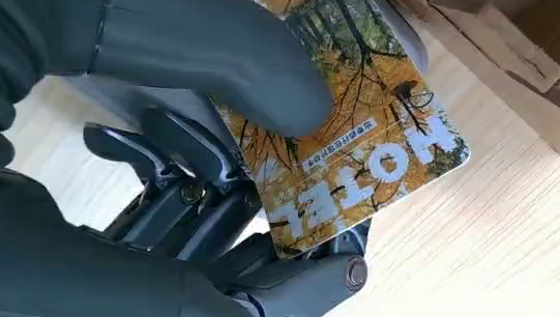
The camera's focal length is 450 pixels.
depth at the spot at pixel (406, 16)	159 mm
depth reading for the spot at pixel (90, 174)	182 mm
range to the spot at pixel (290, 199)	125 mm
the spot at pixel (429, 272) z distance from camera	220 mm
viewer distance to the spot at pixel (550, 61)	84 mm
farthest of the spot at pixel (392, 283) and the spot at pixel (45, 134)	the spot at pixel (392, 283)
distance the spot at pixel (550, 61) to the spot at pixel (406, 16)	81 mm
